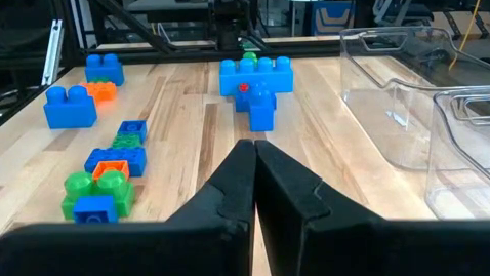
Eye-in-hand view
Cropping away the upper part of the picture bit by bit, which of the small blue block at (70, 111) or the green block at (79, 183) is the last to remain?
the green block
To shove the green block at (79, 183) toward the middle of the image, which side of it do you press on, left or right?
left
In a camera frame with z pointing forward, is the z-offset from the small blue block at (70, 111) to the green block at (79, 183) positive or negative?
negative
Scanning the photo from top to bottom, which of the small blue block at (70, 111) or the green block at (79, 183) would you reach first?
the small blue block
